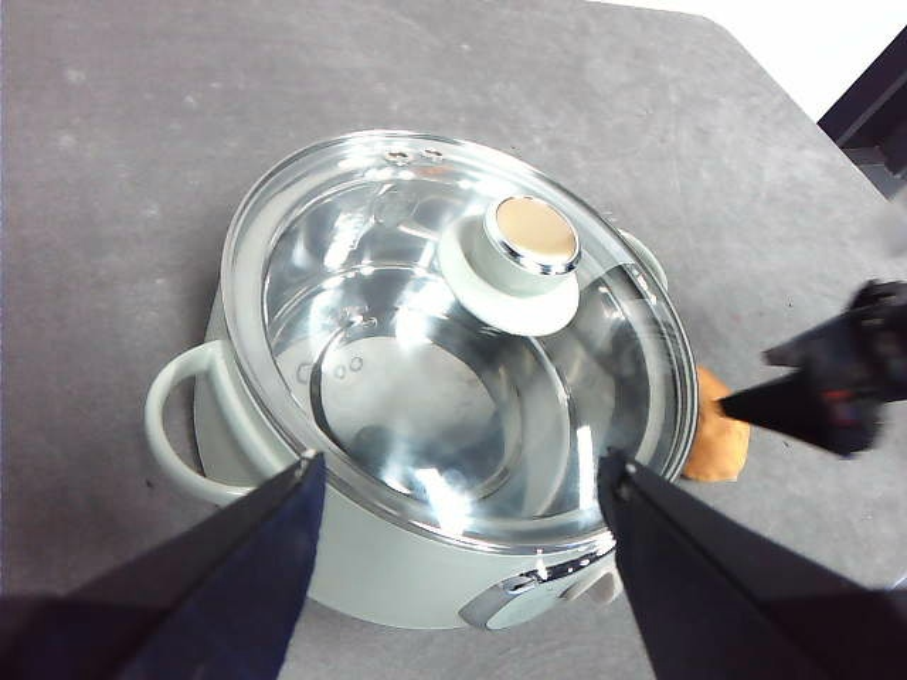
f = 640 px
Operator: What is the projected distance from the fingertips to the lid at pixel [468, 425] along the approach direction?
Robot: About 0.259 metres
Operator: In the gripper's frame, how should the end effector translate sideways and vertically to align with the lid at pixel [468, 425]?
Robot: 0.003 metres to the right; 0.127 metres down
